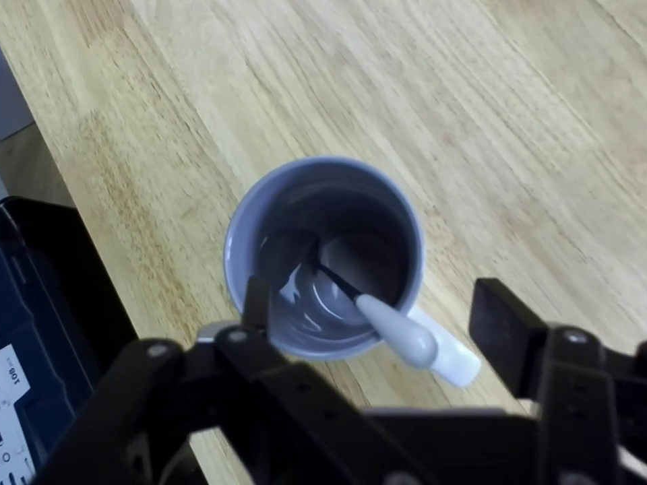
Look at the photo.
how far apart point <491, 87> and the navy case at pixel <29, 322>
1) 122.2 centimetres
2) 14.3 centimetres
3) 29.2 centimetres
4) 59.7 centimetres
4)
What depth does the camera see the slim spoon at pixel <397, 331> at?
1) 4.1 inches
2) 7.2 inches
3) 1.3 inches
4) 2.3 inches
2)
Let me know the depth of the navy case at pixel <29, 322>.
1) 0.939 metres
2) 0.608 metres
2)
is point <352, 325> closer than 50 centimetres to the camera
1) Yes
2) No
1)
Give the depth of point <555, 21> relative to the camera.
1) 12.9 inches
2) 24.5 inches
1)
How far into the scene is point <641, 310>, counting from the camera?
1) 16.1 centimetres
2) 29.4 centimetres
2)
